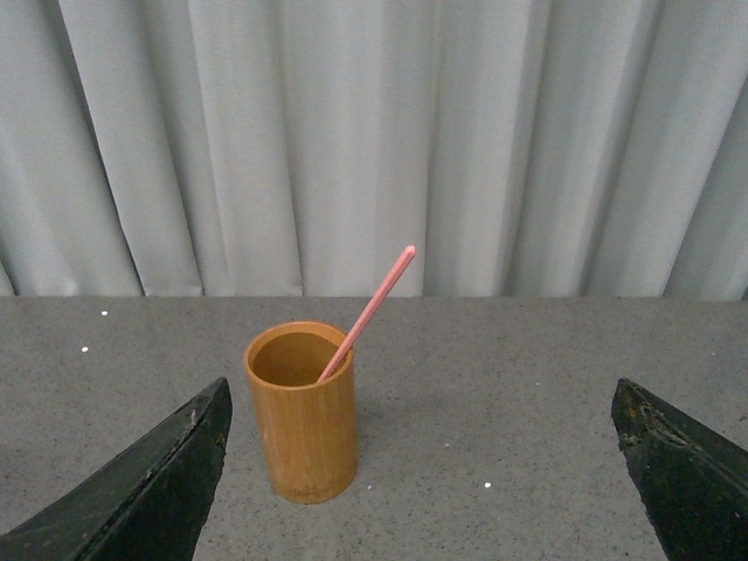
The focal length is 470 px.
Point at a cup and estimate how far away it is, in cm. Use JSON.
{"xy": [305, 415], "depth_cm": 32.8}
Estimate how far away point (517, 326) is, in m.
0.59
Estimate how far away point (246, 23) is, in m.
0.47
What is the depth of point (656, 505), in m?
0.09
